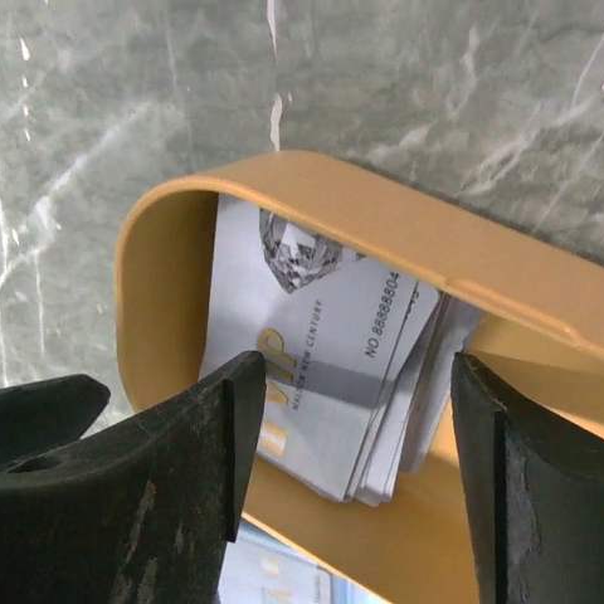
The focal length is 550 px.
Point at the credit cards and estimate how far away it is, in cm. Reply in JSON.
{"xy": [326, 352], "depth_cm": 14.0}
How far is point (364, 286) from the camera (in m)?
0.126
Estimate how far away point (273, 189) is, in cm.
11.5
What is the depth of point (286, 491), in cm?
16.7
